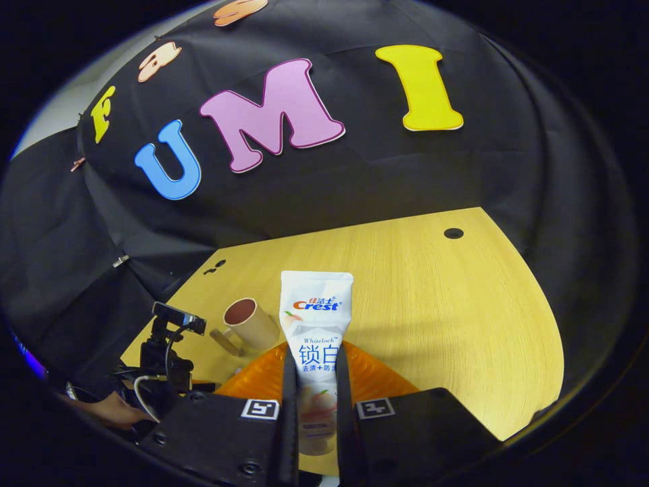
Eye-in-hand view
Operator: Is the separation between the toothpaste tube seen at column 316, row 325 and the camera under 5.6 cm? Answer yes or no.
Robot: no
Operator: I'm wondering how far the toothpaste tube seen at column 316, row 325 is from the surface at column 278, row 207. (in centimeters) Roughly is fine. Just the number.
Robot: 63
Operator: dist the surface at column 443, row 185 to the surface at column 398, row 104? (in centimeters) Roughly is fine. Just the number.
Robot: 28
Operator: Give the depth of the surface at column 174, row 228 relative to the camera. (in centimeters) Roughly is fine. Just the number.
Robot: 80
Operator: Determine whether the surface at column 443, row 185 is located at a distance greater than 40 cm from the camera. Answer yes or no.
Robot: yes
Operator: How far back from the lens is the surface at column 398, row 104? (in centimeters) Roughly is fine. Just the number.
Robot: 41
Operator: Pick the nearer of the surface at column 278, row 207 and the surface at column 232, row 298.
Robot: surface at column 232, row 298
Operator: Length of the straight line joining the surface at column 322, row 285 and the surface at column 197, row 114? (in centimeters) Roughly is fine. Just the number.
Robot: 72
